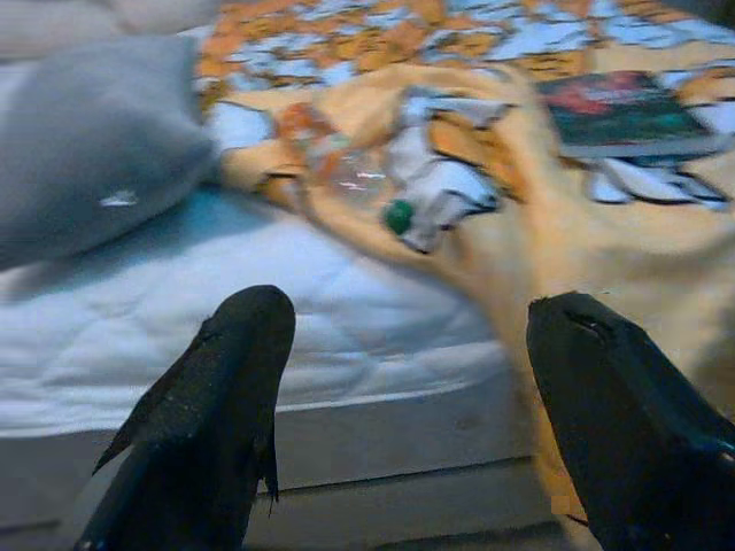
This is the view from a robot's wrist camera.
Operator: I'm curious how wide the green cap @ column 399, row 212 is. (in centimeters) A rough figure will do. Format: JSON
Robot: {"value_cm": 3}
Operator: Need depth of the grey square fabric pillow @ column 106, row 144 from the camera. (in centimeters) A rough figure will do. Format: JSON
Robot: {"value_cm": 42}
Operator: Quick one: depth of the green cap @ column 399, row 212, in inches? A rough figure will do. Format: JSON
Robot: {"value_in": 16}
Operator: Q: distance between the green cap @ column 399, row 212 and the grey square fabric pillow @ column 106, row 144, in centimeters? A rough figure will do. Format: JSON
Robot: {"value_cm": 27}
